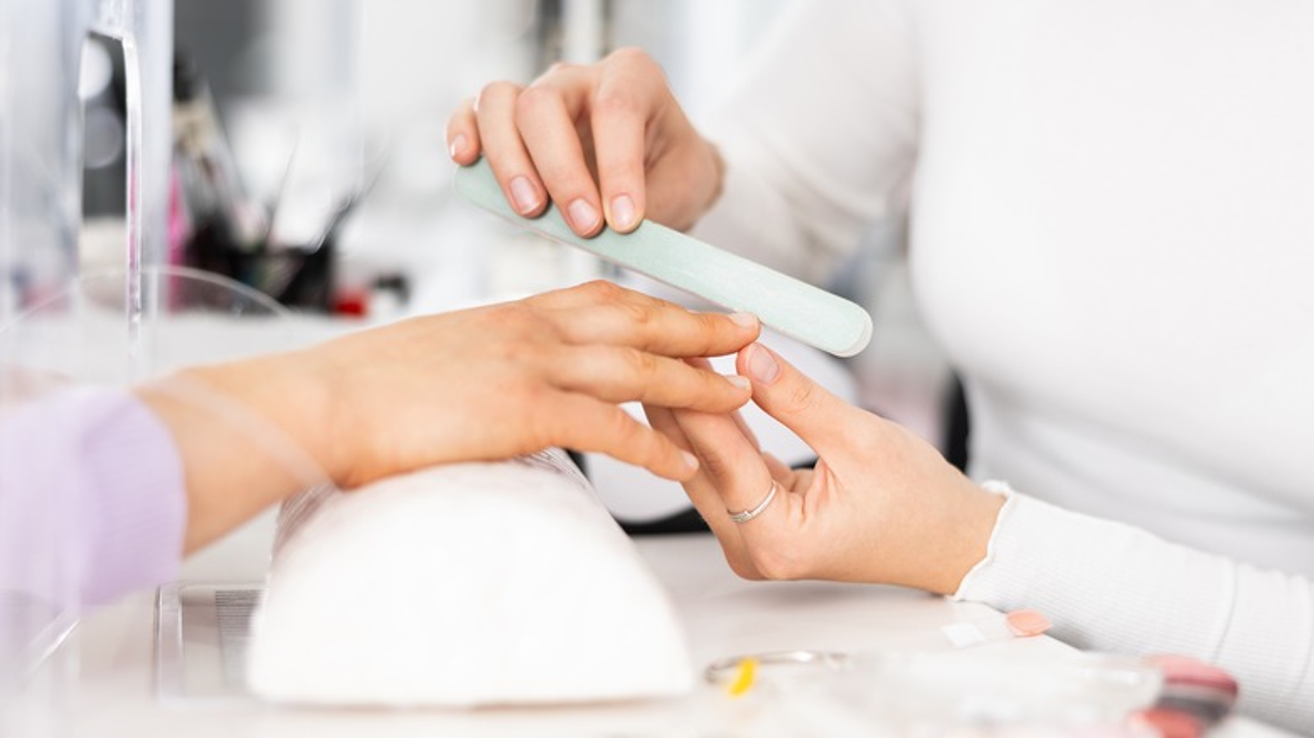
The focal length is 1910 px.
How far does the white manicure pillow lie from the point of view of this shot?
approximately 60.9 cm
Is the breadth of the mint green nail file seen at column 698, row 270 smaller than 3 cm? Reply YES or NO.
YES
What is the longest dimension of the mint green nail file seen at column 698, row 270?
approximately 17.4 cm
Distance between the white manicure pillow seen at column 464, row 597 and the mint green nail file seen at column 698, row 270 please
approximately 20.3 cm
